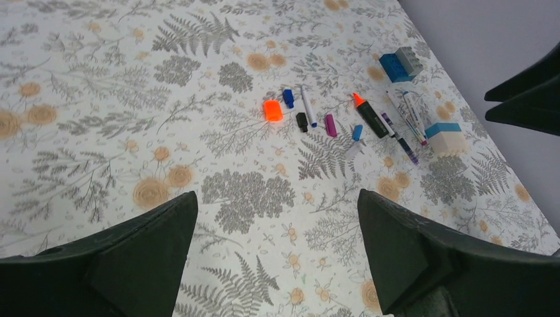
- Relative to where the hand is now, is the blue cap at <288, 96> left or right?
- right
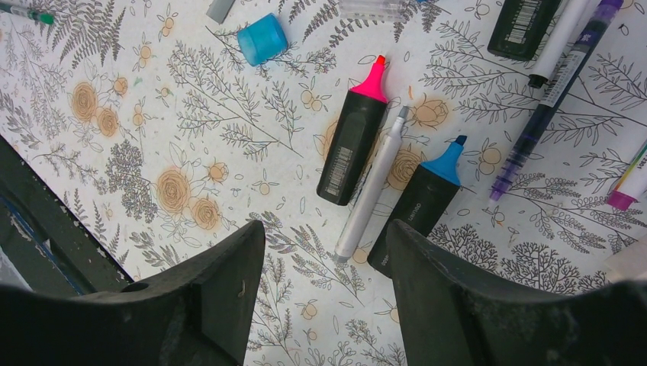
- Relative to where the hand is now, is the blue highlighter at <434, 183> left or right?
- right
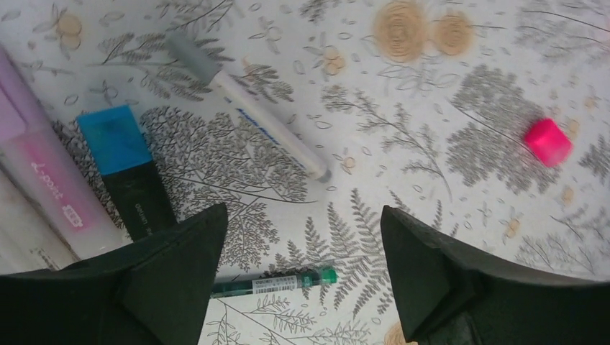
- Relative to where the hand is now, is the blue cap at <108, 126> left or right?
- left
